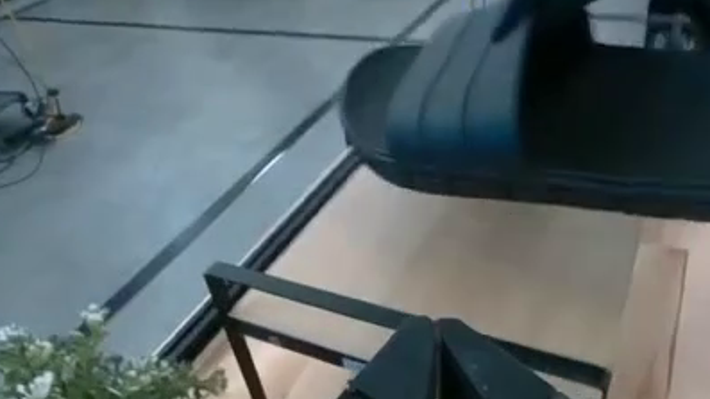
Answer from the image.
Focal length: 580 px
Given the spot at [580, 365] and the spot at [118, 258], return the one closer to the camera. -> spot at [580, 365]
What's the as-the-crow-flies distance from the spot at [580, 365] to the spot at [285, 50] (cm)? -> 307
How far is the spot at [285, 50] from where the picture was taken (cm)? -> 315
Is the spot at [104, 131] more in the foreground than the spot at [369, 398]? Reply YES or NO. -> NO
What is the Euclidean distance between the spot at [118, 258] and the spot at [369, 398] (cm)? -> 207
